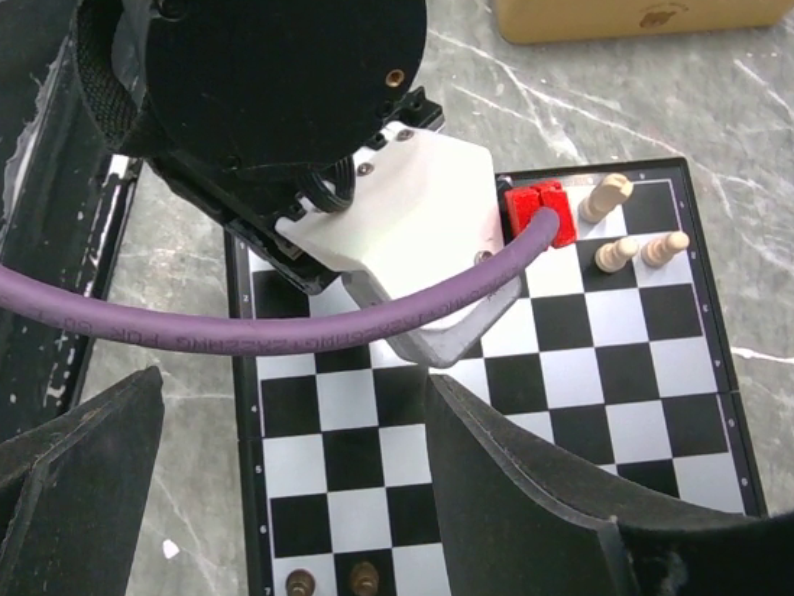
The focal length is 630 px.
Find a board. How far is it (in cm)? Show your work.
Position in the image: (598, 365)
Endpoints: (241, 467), (730, 357)
Size in pixels = sqrt((730 - 241)^2 + (467 - 357)^2) = 501 px
True size: about 28.1 cm
Depth = focal length * true size / size in pixels = 630 * 28.1 / 501 = 35.3 cm
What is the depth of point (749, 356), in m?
0.366
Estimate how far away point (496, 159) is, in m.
0.396
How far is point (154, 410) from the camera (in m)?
0.144
